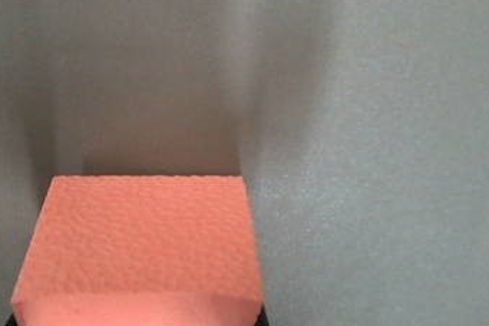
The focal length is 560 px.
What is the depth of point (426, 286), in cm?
18.8
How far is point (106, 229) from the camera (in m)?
0.147
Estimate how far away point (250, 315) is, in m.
0.128
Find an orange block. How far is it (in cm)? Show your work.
Location: (138, 269)
Edges: (17, 319), (254, 319)
Apparent span = 254 - 17 = 237 px
Actual span ~ 5.5 cm
Depth = focal length * actual span / apparent span = 560 * 5.5 / 237 = 13.0 cm
